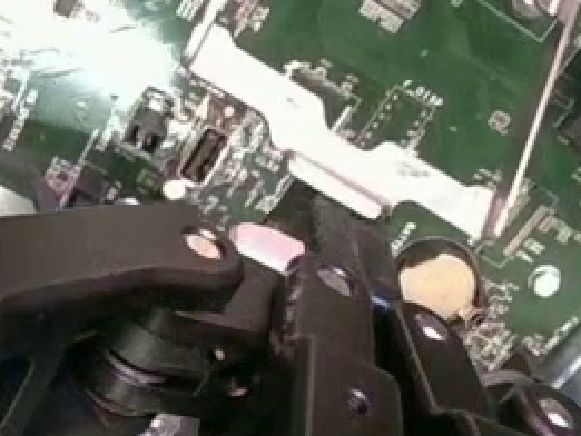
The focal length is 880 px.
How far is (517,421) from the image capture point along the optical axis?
0.12 m

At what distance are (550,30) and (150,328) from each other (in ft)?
0.40

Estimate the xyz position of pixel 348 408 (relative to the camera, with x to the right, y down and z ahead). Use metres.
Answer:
(0.006, 0.020, 0.090)

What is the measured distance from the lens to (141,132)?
196 millimetres

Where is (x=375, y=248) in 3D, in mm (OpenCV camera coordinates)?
(14, 5, 151)

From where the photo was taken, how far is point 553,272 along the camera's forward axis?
21.6 cm

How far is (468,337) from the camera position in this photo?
225 mm

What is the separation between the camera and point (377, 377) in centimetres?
10.0

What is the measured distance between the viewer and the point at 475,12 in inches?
7.37

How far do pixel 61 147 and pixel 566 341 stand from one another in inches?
5.27

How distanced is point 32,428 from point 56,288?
0.067 feet

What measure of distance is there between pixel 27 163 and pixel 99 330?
0.09m

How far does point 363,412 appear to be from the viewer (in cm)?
9.2

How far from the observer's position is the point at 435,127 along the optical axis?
198 millimetres

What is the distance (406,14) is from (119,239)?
4.07 inches

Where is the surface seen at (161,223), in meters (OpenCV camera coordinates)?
(-0.017, 0.001, 0.114)

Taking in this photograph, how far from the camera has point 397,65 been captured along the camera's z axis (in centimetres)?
19.2
